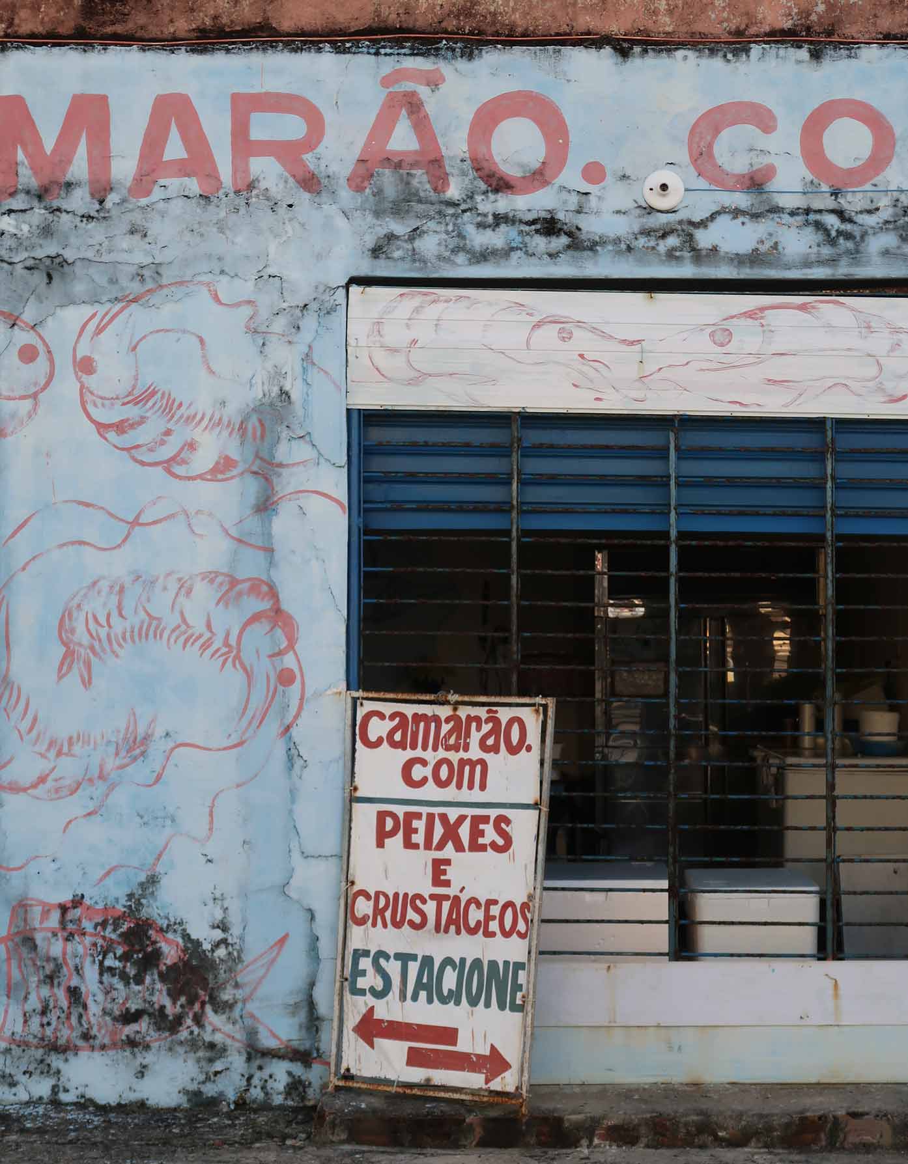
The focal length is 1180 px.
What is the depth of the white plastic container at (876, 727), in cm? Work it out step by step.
Endpoints: (859, 725), (898, 725)
Real size ~ 22.2 cm
Size in pixels = 898 - 859 = 39 px
Distance from the camera = focal length * real size / size in pixels = 1180 * 22.2 / 39 = 671.7 cm
